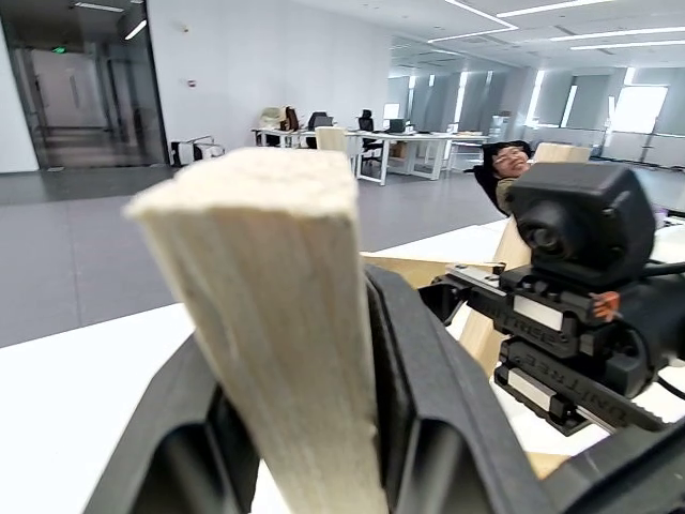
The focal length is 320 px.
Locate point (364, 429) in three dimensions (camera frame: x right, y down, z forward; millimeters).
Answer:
(5, 31, 63)

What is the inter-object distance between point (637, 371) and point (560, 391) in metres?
0.03

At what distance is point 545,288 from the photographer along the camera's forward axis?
162 millimetres

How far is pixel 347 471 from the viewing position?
0.226ft

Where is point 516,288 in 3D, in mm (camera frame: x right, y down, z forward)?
(93, 9, 172)

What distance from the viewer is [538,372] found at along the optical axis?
165 mm

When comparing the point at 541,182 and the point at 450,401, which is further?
the point at 541,182

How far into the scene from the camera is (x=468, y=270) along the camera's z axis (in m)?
0.21

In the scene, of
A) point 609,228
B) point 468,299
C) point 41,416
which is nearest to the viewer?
point 609,228

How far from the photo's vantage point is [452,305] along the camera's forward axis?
19.8cm

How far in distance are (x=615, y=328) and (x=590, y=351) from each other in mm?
15

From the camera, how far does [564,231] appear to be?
149 millimetres

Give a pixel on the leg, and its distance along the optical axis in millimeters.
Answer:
(274, 311), 54 millimeters

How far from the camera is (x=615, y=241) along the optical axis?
142 millimetres

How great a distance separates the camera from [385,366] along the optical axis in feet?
0.20

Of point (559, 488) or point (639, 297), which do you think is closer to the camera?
point (559, 488)

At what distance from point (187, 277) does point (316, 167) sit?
31mm

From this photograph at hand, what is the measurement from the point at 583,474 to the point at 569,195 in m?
0.11
